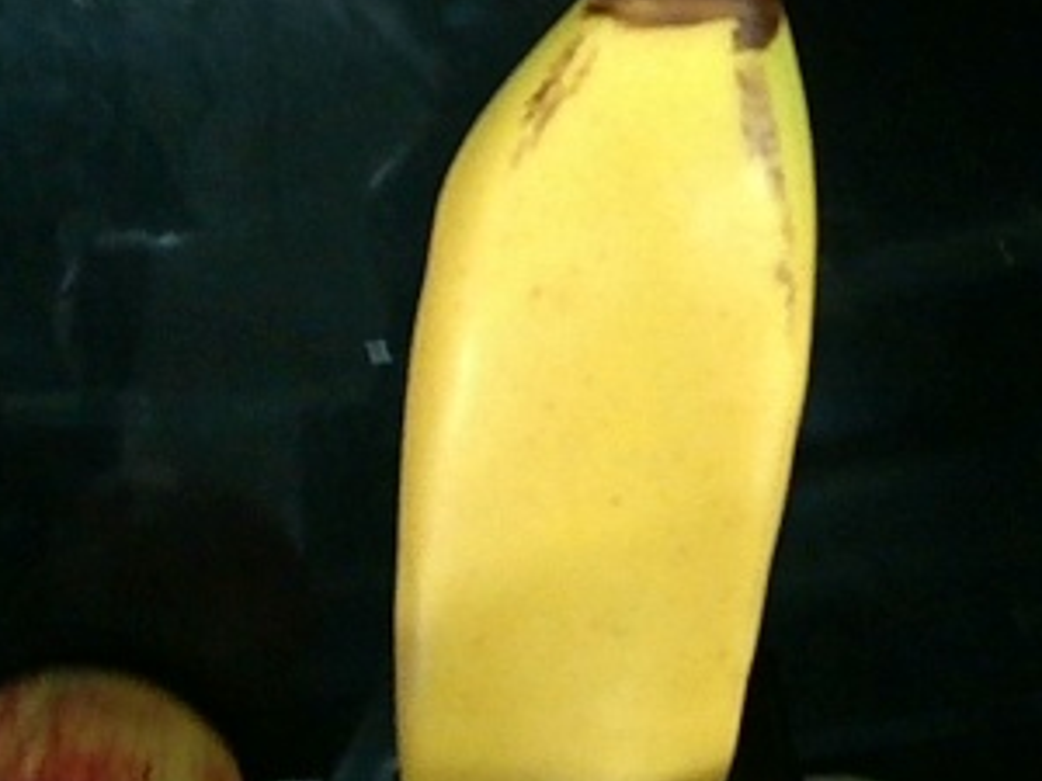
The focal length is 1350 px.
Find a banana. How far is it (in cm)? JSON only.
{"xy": [613, 307], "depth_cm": 12.3}
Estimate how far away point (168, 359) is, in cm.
24.1
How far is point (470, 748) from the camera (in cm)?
13.0
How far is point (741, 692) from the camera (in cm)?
13.4
